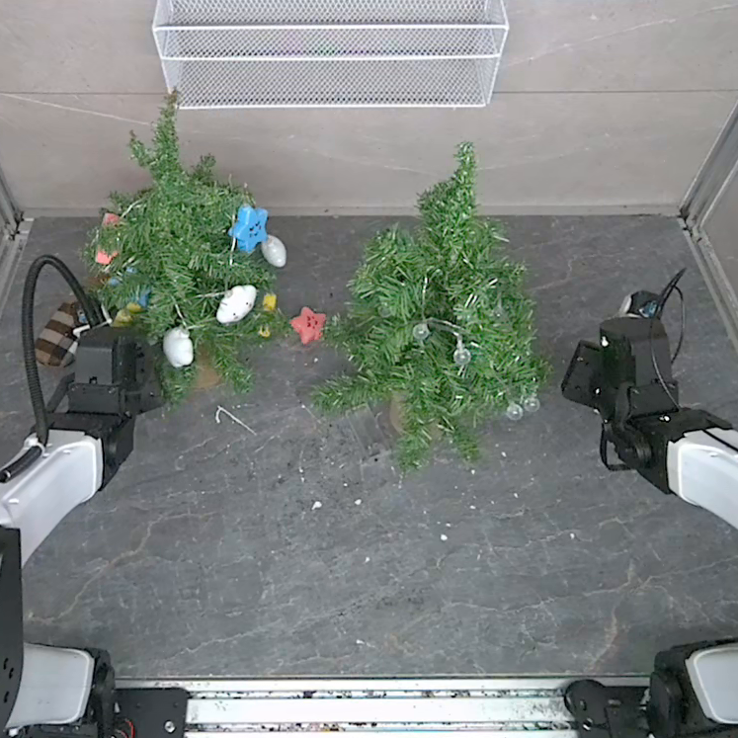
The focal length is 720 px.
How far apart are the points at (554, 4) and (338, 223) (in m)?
0.472
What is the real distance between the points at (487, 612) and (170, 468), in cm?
42.8
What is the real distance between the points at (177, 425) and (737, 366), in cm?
82.0
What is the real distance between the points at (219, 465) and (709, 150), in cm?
92.9
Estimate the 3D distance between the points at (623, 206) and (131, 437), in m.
0.958
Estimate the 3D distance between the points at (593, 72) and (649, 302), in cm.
42.8
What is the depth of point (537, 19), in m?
1.003
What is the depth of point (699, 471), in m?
0.605
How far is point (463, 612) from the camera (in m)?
0.831
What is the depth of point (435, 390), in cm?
80.7
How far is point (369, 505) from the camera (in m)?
0.910
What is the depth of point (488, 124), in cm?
113.6
